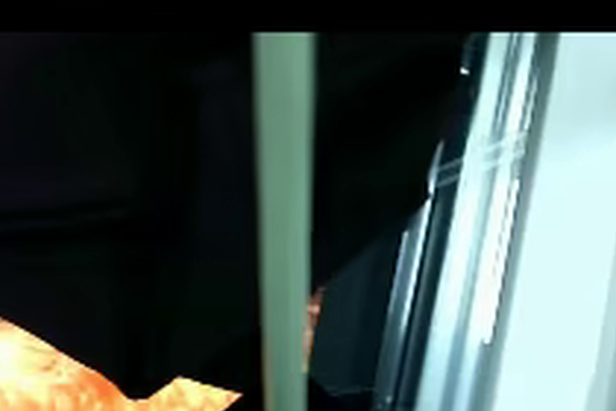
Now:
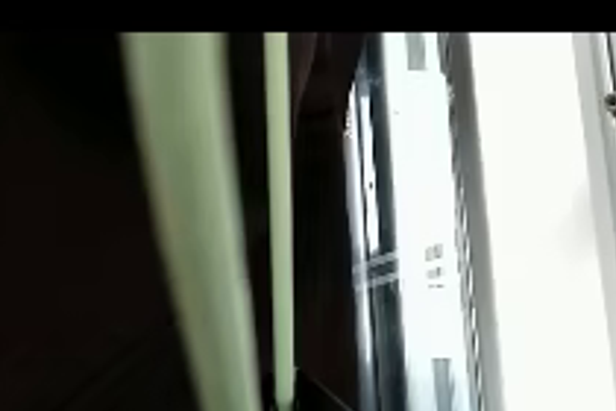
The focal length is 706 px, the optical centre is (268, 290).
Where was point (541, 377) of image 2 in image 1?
[562, 189]
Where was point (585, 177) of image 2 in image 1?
out of view
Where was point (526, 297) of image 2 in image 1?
[566, 130]
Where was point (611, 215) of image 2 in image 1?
out of view
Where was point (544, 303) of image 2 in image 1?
[579, 138]
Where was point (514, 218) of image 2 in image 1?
[572, 70]
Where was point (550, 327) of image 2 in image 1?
[579, 156]
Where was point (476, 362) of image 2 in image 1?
[515, 163]
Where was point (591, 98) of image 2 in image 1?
out of view
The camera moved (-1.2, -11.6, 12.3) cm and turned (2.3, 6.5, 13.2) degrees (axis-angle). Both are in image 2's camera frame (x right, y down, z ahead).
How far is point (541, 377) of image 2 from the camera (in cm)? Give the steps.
Match in image 1: (562, 189)
Lens distortion: small
With the camera's turn undone = (562, 189) rotated by (-2.3, -6.5, -13.2) degrees = (445, 168)
Parallax in y = 168 - 377 = -209 px
Pixels from centre = 168 - 290 = -122 px
Depth = (focal length * move down - pixels from centre * move ahead) / parallax = (706 * (-11.6) - (-122) * 12.3) / (-209) = (-8189.6 - (-1500.6)) / (-209) = -6689 / (-209) = 32.0 cm
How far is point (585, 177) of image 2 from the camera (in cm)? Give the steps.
Match in image 1: out of view, so can't triangulate
Depth by eye ≈ 34.5 cm
